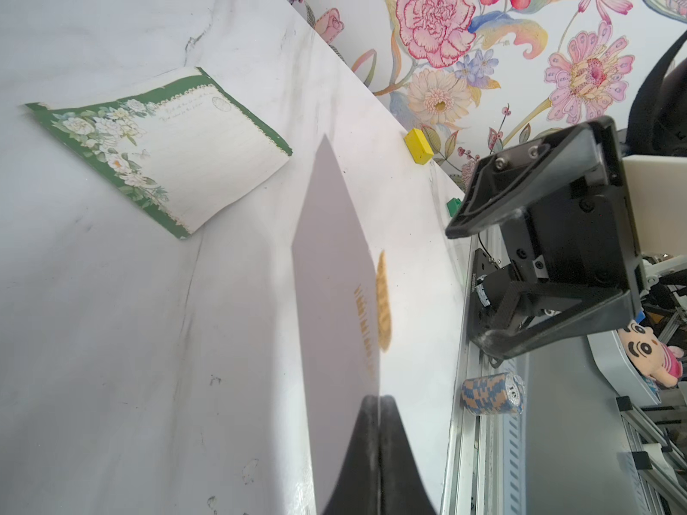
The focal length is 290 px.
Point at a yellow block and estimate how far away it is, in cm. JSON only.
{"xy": [415, 138], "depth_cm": 56.9}
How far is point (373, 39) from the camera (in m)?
0.60
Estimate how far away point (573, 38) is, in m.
0.51
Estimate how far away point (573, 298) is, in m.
0.17
